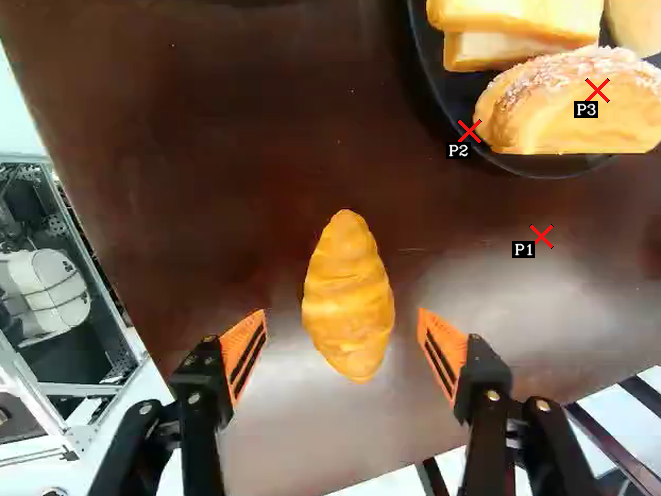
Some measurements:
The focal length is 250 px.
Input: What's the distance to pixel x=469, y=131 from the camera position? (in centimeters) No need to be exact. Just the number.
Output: 18
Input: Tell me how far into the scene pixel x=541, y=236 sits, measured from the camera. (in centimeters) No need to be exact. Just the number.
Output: 23
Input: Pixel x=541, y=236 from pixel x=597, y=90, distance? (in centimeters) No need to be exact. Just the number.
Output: 13
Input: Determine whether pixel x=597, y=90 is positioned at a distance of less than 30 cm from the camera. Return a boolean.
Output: True
